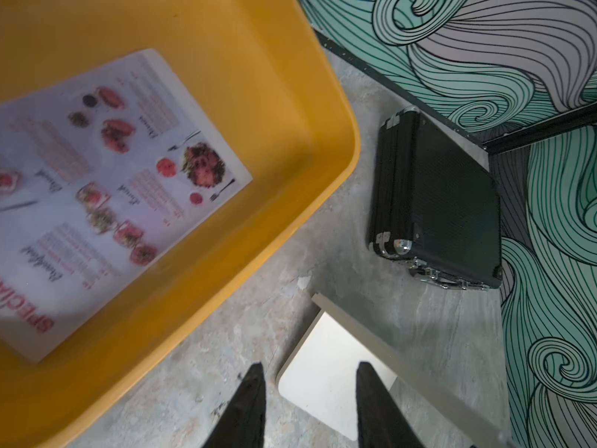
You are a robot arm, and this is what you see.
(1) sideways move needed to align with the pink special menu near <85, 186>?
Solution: left: 17.7 centimetres
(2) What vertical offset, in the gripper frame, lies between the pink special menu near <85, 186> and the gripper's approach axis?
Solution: up: 2.7 centimetres
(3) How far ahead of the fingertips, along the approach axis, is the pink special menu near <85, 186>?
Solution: 12.8 centimetres
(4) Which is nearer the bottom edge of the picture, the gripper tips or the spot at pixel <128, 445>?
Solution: the spot at pixel <128, 445>
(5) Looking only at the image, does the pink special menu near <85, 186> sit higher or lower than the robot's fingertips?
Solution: higher
